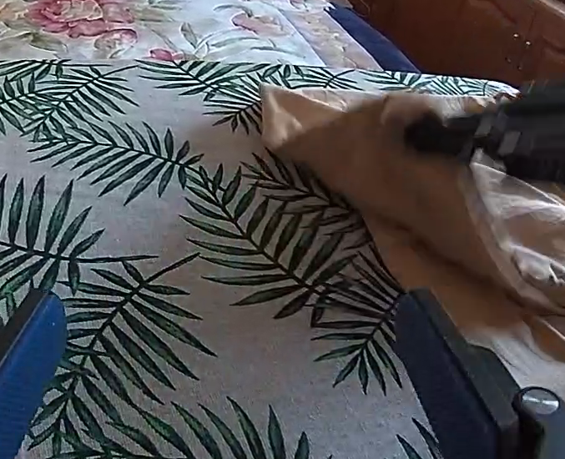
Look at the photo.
Measure how far point x=127, y=193 and point x=455, y=417 are from each other.
[A] 2.9 inches
[B] 8.8 inches
[C] 6.1 inches
[D] 4.2 inches
Answer:
B
Measure how far point x=260, y=173 and point x=279, y=302 are from each other.
[A] 3.8 inches
[B] 7.4 inches
Answer:
A
Measure how far point x=509, y=446 and point x=132, y=266 are from each other.
[A] 7.7 inches
[B] 3.5 inches
Answer:
A
between point x=132, y=266 and point x=455, y=417 which is further from camera
[A] point x=132, y=266
[B] point x=455, y=417
Answer:
A
How far away from the viewer does point x=279, y=302 sit?
[A] 9.6 inches
[B] 16.4 inches
Answer:
A
distance camera point x=509, y=446
[A] 12.4 inches
[B] 5.9 inches
[C] 2.8 inches
[D] 26.0 inches
Answer:
C
For this photo, is point x=127, y=193 or point x=260, y=173 closer to the camera?
[A] point x=127, y=193
[B] point x=260, y=173
Answer:
A
Please report the distance between the lens and point x=109, y=146.
[A] 6.3 inches
[B] 11.6 inches
Answer:
B
